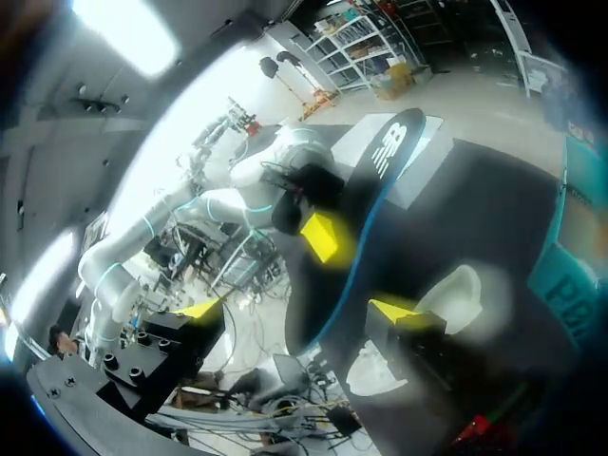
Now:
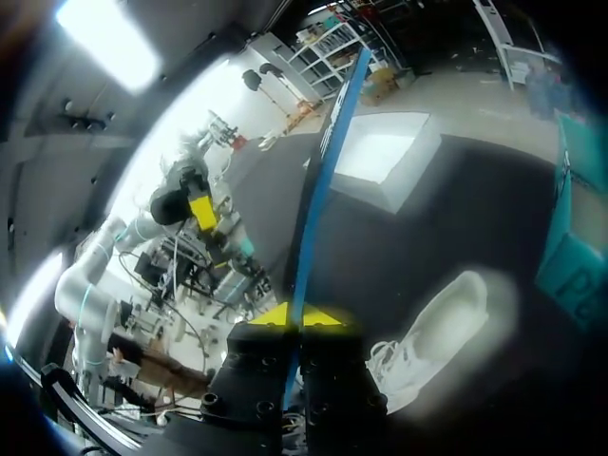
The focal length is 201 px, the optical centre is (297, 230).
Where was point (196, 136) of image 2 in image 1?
[214, 121]
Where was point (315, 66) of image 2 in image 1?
[333, 56]
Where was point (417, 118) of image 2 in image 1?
[432, 121]
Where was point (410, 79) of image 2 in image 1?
[428, 76]
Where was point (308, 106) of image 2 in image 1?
[324, 96]
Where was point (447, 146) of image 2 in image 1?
[459, 151]
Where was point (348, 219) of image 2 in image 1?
hidden
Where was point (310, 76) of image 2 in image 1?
[327, 66]
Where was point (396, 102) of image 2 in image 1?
[413, 98]
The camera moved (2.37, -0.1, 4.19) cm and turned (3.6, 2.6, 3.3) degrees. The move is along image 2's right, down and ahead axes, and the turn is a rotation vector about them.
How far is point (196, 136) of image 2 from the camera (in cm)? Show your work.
Same point in image 1: (214, 121)
Lens distortion: too large to triangulate
Depth by eye ~ 130.0 cm
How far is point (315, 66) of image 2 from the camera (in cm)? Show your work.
Same point in image 1: (333, 56)
Lens distortion: too large to triangulate
Depth by eye ~ 349.3 cm
